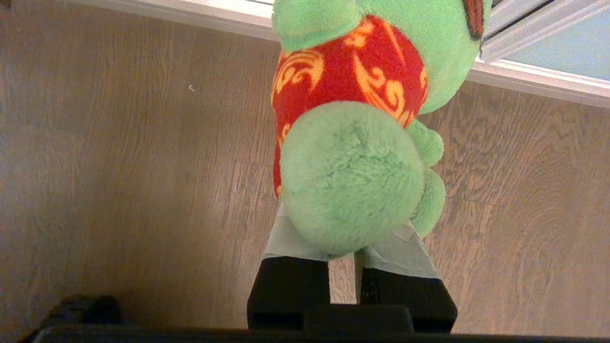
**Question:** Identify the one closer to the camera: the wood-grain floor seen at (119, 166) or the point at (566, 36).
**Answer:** the point at (566, 36)

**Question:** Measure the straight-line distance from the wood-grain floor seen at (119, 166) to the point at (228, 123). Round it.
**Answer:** around 9 inches

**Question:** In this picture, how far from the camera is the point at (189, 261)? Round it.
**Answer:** around 23 inches

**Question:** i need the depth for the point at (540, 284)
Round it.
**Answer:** around 25 inches

